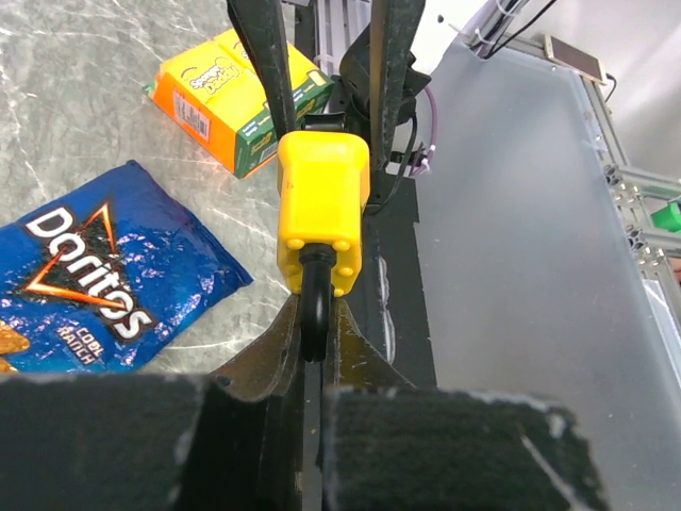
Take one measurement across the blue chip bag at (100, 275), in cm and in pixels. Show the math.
Actual span ≈ 16.3 cm
Edge pixels: (59, 199), (146, 362)
Apparent span = √((146 - 59)² + (362 - 199)²) = 185 px
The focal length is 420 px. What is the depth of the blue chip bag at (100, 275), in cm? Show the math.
Distance from the camera = focal length × actual span / apparent span = 420 × 16.3 / 185 = 37.0 cm
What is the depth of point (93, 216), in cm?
36.1
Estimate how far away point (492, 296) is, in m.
0.515
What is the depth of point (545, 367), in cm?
49.8
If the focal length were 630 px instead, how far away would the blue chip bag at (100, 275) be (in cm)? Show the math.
Distance from the camera = focal length × actual span / apparent span = 630 × 16.3 / 185 = 55.5 cm
